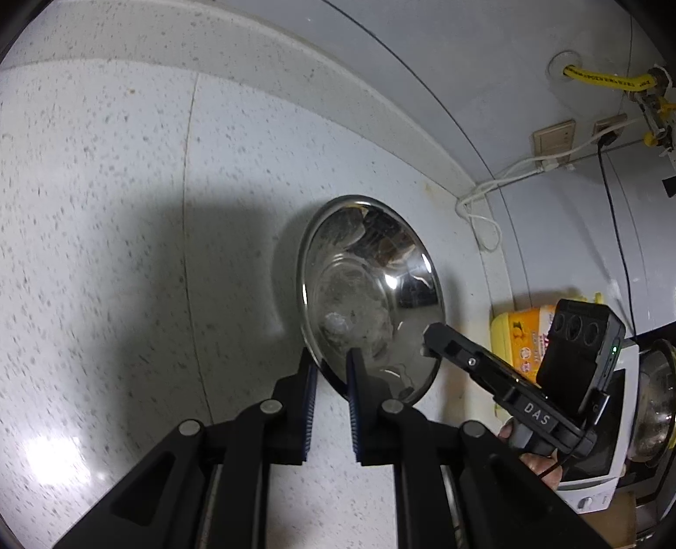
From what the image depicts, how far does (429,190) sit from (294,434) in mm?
353

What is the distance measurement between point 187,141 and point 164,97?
39mm

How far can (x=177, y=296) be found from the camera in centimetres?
9.8

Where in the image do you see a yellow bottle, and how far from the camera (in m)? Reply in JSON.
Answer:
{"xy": [520, 335], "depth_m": 0.383}

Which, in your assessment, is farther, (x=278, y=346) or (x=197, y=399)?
(x=278, y=346)

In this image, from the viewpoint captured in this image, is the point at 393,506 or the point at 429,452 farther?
the point at 393,506

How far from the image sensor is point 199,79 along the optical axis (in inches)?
4.83

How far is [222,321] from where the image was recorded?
0.362 feet

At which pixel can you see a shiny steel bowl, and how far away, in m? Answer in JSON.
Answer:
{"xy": [367, 292], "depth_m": 0.170}

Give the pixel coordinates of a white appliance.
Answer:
[598, 471]

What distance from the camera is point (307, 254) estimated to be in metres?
0.123

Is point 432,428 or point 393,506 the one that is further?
point 393,506

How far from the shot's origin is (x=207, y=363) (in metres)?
0.100

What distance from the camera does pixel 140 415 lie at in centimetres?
7.2

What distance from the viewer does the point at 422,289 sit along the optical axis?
0.592 feet

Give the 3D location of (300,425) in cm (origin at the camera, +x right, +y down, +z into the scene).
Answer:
(-1.1, 4.5, 7.1)

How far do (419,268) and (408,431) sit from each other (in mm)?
130

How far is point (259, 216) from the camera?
0.454ft

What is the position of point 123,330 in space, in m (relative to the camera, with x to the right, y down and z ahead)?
(-0.083, 0.021, 0.077)

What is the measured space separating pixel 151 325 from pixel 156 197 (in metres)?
0.058
